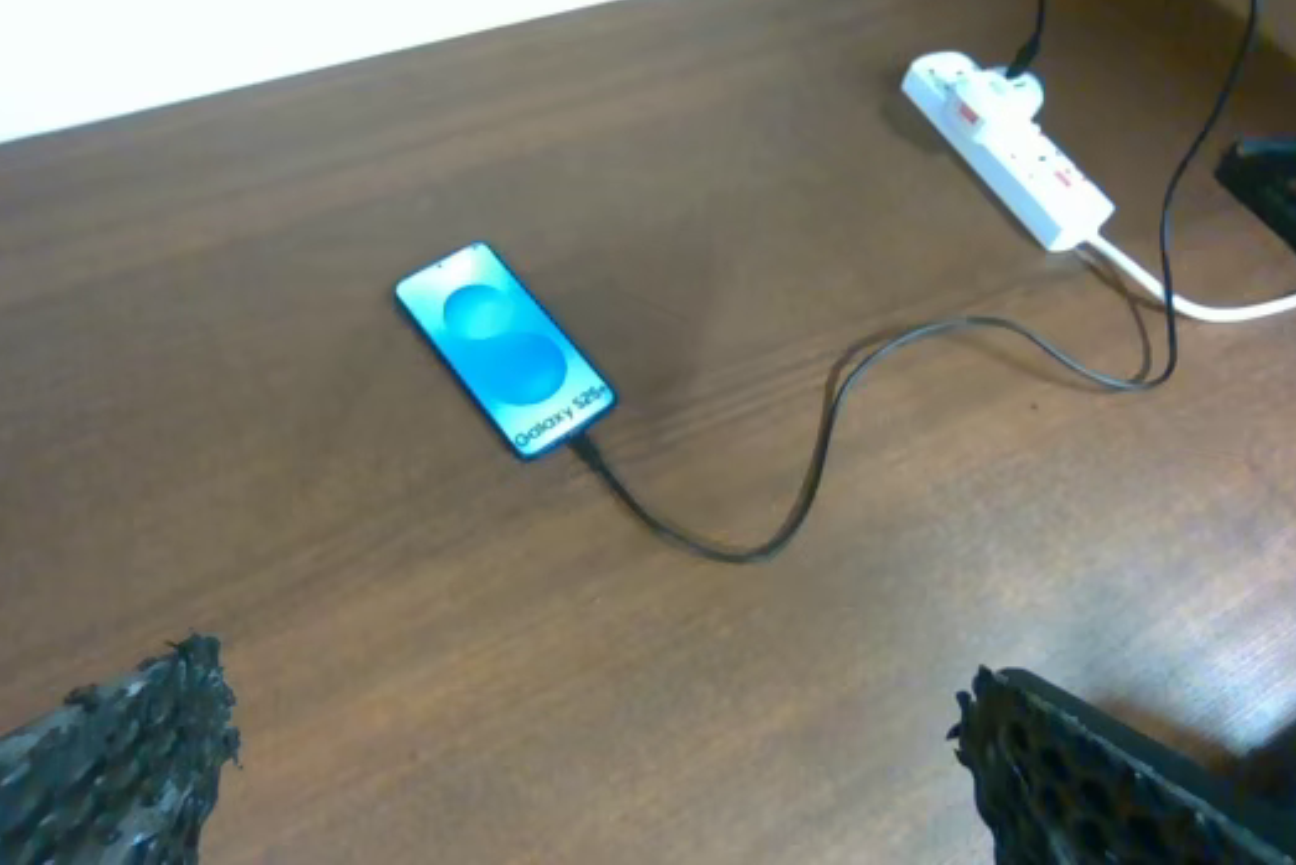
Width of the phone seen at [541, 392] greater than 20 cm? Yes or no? no
